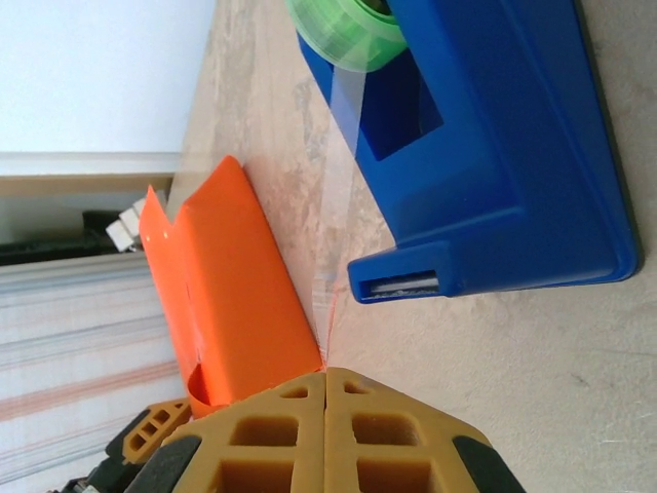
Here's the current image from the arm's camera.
estimated 3D distance, the spot at (172,462) to the spot at (601,39) - 0.15 m.
the spot at (601,39) z-depth - 0.12 m.
distance camera to the spot at (172,462) - 0.06 m.
the spot at (237,52) vs the spot at (247,420) farther - The spot at (237,52).
spatial distance the spot at (237,52) to the spot at (247,420) - 0.36 m.
viewer distance to the spot at (624,115) - 0.11 m.
